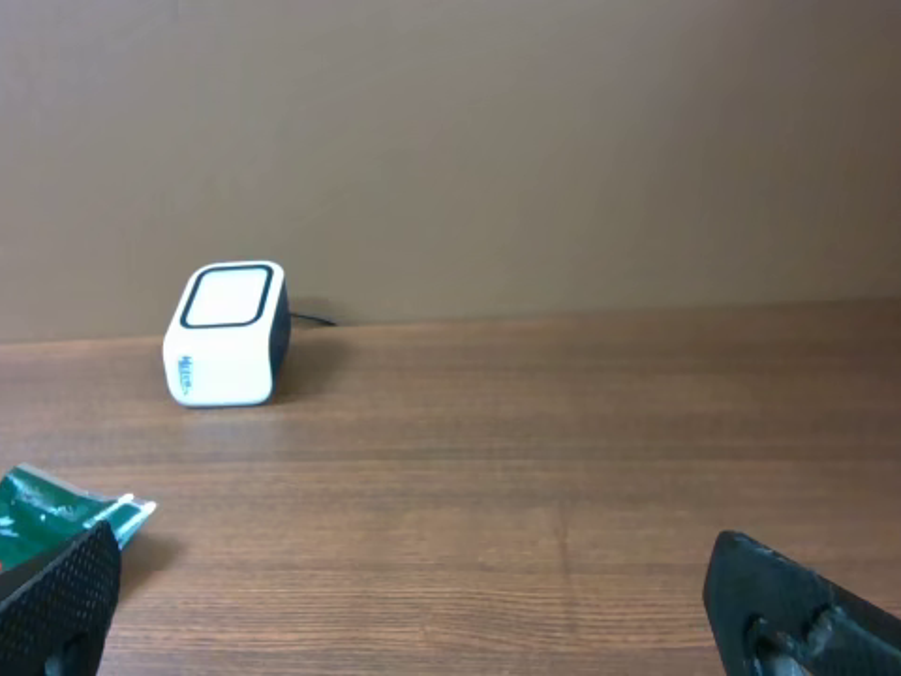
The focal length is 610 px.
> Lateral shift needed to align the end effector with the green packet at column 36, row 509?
23.4 cm left
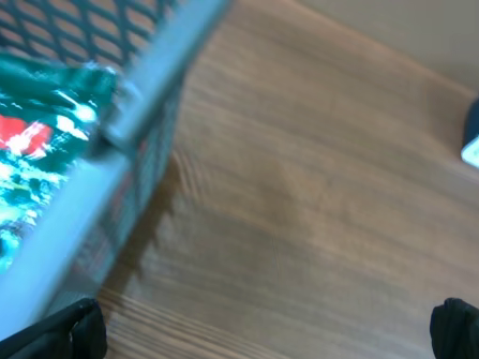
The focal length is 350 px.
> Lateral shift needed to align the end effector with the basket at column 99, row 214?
5.7 cm left
